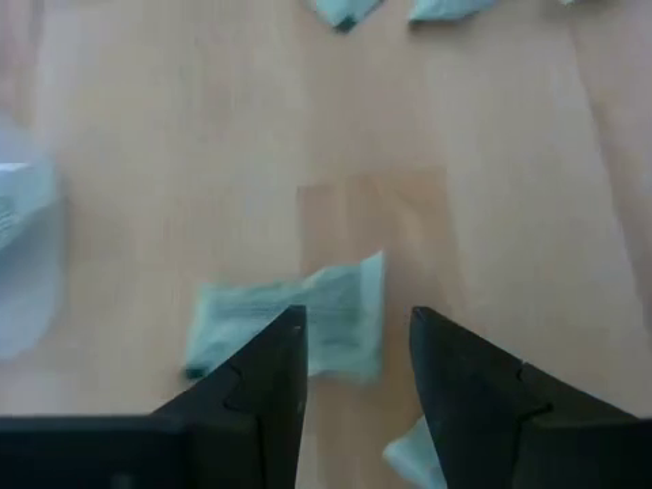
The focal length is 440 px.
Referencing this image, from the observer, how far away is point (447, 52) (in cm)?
12.9

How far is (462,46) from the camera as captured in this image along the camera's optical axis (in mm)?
129

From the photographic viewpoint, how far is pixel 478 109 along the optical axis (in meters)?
0.124

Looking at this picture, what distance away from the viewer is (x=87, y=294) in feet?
0.404

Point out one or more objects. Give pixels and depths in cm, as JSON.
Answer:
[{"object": "flat-lying packet", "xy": [344, 321], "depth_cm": 10.9}]

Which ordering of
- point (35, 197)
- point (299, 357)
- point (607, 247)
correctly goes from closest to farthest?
point (299, 357) → point (607, 247) → point (35, 197)

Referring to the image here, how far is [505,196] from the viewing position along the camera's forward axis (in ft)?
0.385

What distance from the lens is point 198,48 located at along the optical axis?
139mm

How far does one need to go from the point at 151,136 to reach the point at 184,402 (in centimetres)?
9.6

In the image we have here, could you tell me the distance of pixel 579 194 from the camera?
115 mm

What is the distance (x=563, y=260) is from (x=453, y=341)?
0.155 feet

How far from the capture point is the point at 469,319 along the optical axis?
0.364 ft

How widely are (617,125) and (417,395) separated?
90 mm

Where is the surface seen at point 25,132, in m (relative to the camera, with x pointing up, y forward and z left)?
(0.036, 0.138, 0.096)

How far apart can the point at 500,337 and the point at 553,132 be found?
5.8cm

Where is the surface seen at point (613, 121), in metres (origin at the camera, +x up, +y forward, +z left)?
(0.033, 0.119, -0.078)

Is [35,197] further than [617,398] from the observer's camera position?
Yes

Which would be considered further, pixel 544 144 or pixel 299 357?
pixel 544 144
